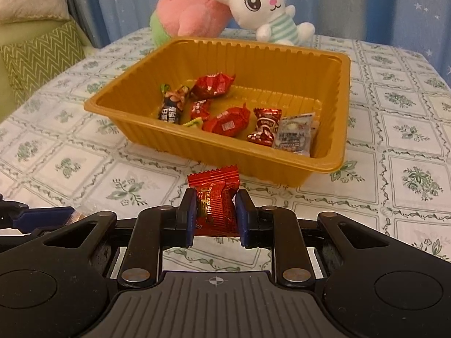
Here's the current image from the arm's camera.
Operator: Looking at the picture, what's the actual width of the red-wrapped snack at <211, 86>? (in cm)
Robot: Around 3.1cm.
Operator: Quick question, how long is the red-wrapped snack at <211, 86>? (in cm)
Robot: Around 5.7cm.
Operator: Estimate how far from the lens the red-wrapped snack at <211, 86> is. (in cm)
Robot: Around 36.1cm.
Operator: which one is more distant the pink plush at <189, 11> or the orange plastic tray at <297, 80>
Robot: The pink plush.
